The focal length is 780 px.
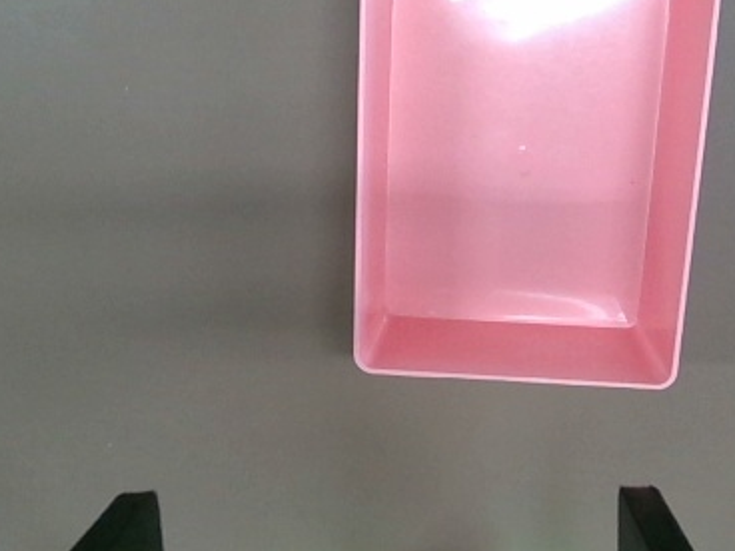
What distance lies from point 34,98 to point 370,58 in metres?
0.306

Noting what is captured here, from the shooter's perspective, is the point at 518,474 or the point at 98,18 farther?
the point at 518,474

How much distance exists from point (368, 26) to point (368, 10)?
0.036ft

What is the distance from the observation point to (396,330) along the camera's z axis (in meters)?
0.653

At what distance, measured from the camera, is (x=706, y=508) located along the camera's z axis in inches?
27.24

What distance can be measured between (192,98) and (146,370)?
0.826 ft

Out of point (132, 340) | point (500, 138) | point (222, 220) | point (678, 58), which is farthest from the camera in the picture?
point (132, 340)

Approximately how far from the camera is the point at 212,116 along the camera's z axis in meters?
0.651

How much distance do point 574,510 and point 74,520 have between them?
0.478 metres

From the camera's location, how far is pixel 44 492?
2.577ft

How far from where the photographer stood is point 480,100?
61.6 centimetres

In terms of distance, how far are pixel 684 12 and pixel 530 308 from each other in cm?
27.0

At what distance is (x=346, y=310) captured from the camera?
0.684 metres

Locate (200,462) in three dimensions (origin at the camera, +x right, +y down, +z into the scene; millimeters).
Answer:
(-153, 173, 750)

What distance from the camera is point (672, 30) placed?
22.38 inches

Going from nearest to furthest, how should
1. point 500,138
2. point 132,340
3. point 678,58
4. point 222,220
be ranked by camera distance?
1. point 678,58
2. point 500,138
3. point 222,220
4. point 132,340

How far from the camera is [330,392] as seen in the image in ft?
2.328

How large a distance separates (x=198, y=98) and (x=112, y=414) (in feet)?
1.006

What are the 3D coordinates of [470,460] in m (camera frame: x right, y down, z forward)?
(0.095, 0.167, 0.711)

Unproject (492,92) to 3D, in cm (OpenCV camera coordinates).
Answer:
(10.1, -14.8, 61.2)

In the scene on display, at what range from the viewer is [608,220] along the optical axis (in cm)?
62.9

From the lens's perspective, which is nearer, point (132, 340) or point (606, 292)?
point (606, 292)

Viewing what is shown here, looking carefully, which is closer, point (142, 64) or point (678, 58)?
point (678, 58)
